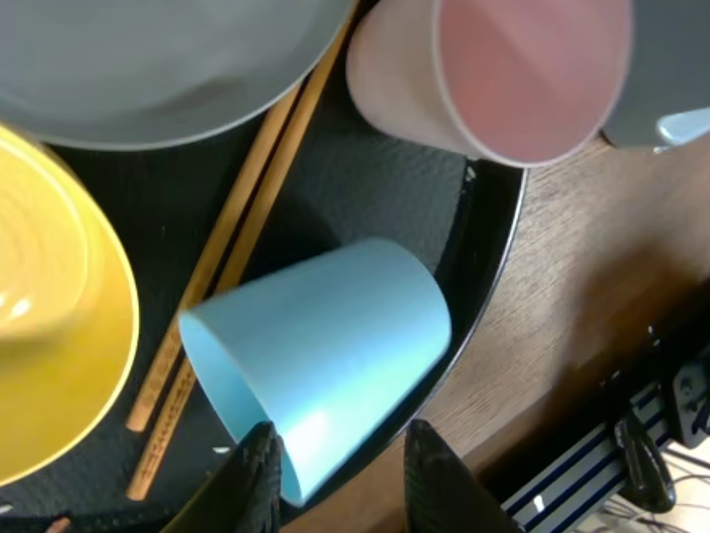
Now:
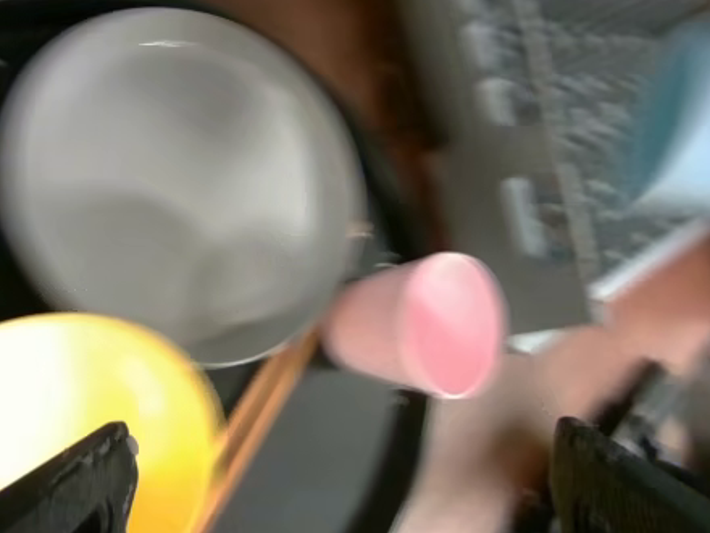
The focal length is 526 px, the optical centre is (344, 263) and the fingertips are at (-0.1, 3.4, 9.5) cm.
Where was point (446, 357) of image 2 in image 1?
[511, 102]
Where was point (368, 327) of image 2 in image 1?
[392, 56]
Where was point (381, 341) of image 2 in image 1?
[416, 80]
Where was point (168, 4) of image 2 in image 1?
out of view
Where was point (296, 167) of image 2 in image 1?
out of view
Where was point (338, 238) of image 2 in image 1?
out of view
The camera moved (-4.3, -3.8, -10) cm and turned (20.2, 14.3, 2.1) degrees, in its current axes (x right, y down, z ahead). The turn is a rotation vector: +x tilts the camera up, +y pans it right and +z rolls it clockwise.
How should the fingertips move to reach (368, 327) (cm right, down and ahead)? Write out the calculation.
Match in image 1: (392, 56)
Lens distortion: small
Corrected for the turn = (392, 56) rotated by (-20.2, -14.3, -2.1) degrees = (256, 252)
Shift in x = 256 - 368 = -112 px
Pixels from centre = 256 - 344 = -88 px
Depth = (focal length * move right - pixels from centre * move ahead) / shift = (526 * (-4.3) - (-88) * (-10)) / (-112) = (-2261.8 - 880) / (-112) = -3141.8 / (-112) = 28.1 cm
Right of the camera = (x - centre x) * depth / focal length = (368 - 344) * 28.1 / 526 = 1.3 cm
Down from the camera = (y - centre y) * depth / focal length = (327 - 263) * 28.1 / 526 = 3.4 cm
From the fingertips = (right, down, depth) - fingertips = (1.3, 3.4, 28.1) - (-0.1, 3.4, 9.5) = (1.4, 0.0, 18.6) cm
Is that point where the fingertips would close? no
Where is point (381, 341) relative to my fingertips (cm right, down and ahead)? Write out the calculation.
Match in image 1: (416, 80)
Lens distortion: small
Corrected for the turn = (416, 80) rotated by (-20.2, -14.3, -2.1) degrees = (279, 273)
Shift in x = 279 - 381 = -102 px
Pixels from centre = 279 - 344 = -65 px
Depth = (focal length * move right - pixels from centre * move ahead) / shift = (526 * (-4.3) - (-65) * (-10)) / (-102) = (-2261.8 - 650) / (-102) = -2911.8 / (-102) = 28.5 cm
Right of the camera = (x - centre x) * depth / focal length = (381 - 344) * 28.5 / 526 = 2.0 cm
Down from the camera = (y - centre y) * depth / focal length = (341 - 263) * 28.5 / 526 = 4.2 cm
From the fingertips = (right, down, depth) - fingertips = (2.0, 4.2, 28.5) - (-0.1, 3.4, 9.5) = (2.1, 0.8, 19.0) cm
Is that point where the fingertips would close? no
